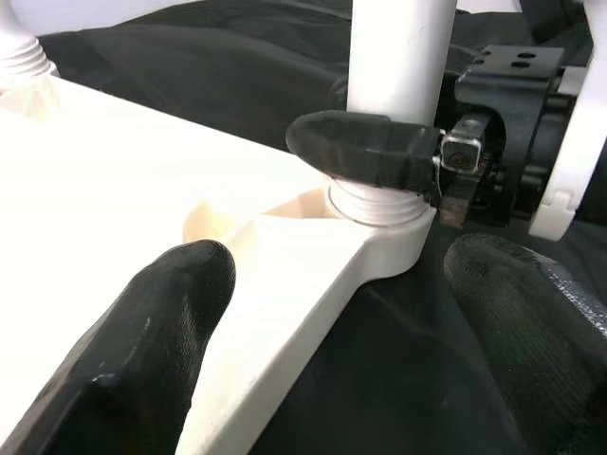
Prompt: Depth estimate for the spot at pixel (480, 316), please. No need to be exact.
Response: 3 in

Prompt: From this vantage point, how far off is the spot at pixel (587, 184)? No need to be exact.
Response: 4 in

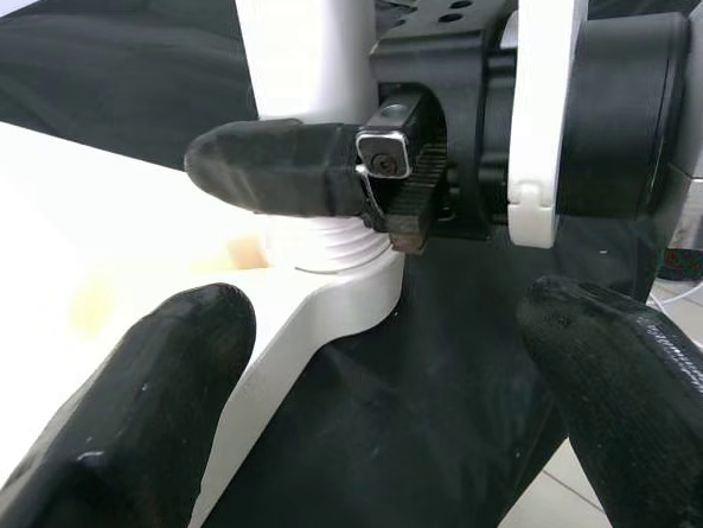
Prompt: Depth estimate for the spot at pixel (307, 96), please. No need to be exact.
Response: 6 in

Prompt: From this vantage point, how far off is the spot at pixel (630, 468)? No need to be exact.
Response: 3 in

